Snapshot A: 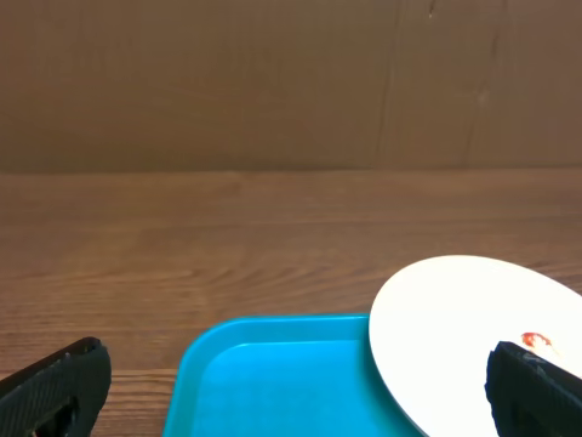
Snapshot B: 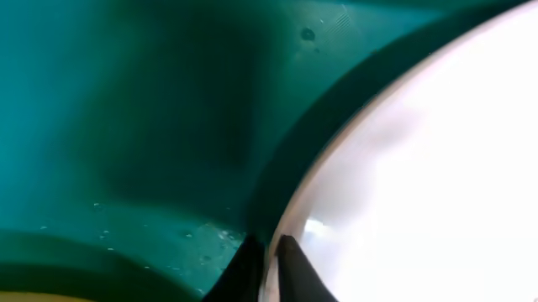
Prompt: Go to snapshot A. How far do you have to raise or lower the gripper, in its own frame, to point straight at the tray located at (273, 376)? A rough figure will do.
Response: down 15 cm

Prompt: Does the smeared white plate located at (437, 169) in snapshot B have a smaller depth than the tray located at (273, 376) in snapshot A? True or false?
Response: true

